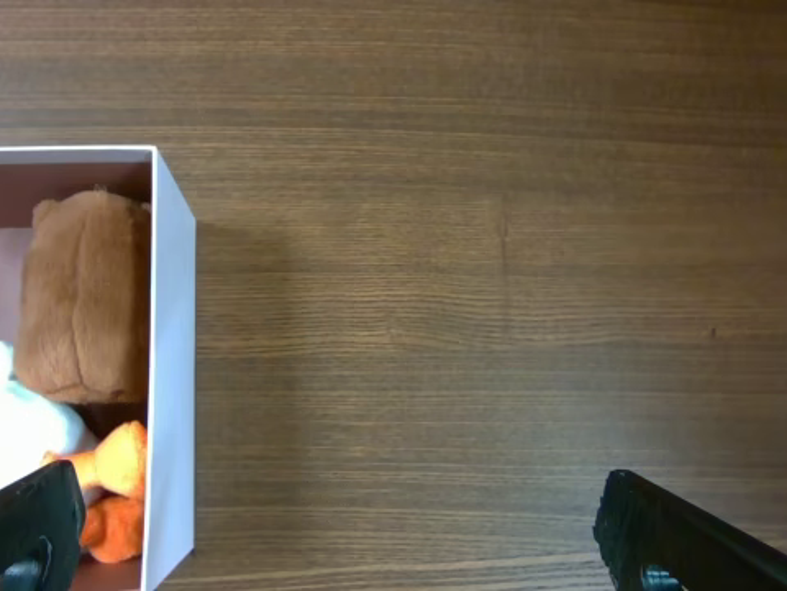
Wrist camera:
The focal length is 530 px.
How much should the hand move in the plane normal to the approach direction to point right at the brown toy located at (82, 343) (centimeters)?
12 cm left and 5 cm down
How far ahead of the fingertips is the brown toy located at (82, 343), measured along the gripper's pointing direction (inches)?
around 5 in
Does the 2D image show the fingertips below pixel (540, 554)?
no
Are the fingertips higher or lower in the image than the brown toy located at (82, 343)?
lower
